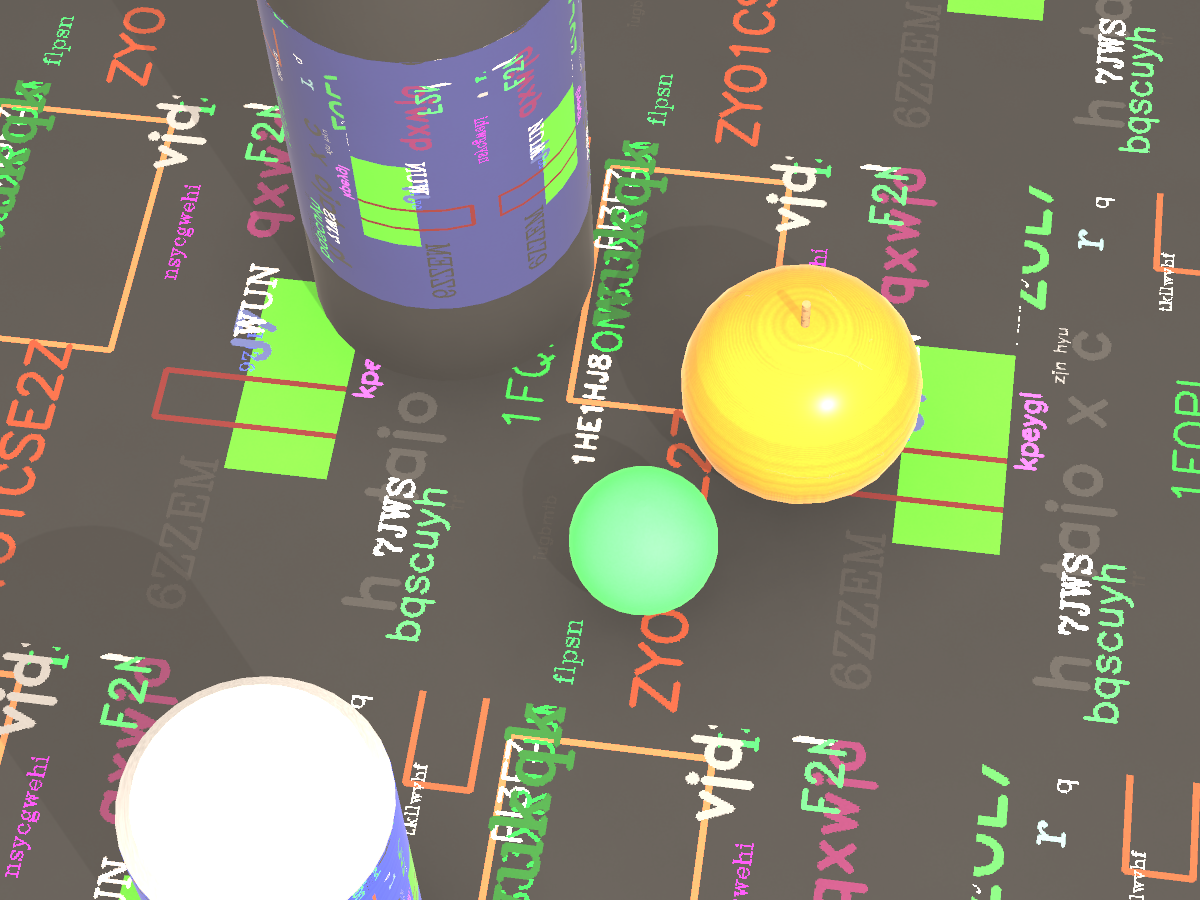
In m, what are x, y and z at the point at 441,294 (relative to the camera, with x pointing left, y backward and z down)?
(0.046, -0.809, -0.045)

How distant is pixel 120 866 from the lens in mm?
773

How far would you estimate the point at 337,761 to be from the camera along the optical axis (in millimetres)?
654

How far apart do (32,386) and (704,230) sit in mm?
214

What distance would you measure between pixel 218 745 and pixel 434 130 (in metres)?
0.183

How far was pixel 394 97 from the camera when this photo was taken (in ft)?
2.394

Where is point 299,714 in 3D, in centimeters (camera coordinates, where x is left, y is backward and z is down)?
(7.1, -66.0, 6.3)

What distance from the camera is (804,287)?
31.06 inches

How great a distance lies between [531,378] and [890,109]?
0.152 meters

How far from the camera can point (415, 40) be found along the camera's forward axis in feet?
2.327

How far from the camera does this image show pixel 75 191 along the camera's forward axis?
2.921 ft

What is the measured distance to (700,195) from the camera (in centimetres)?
88.3

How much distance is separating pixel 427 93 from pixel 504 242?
7.7 cm

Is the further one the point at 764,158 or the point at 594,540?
the point at 764,158

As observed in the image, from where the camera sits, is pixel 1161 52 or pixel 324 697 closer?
pixel 324 697

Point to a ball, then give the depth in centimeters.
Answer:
(643,540), 77.4 centimeters

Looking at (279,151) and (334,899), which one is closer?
(334,899)

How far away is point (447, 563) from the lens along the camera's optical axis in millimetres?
818
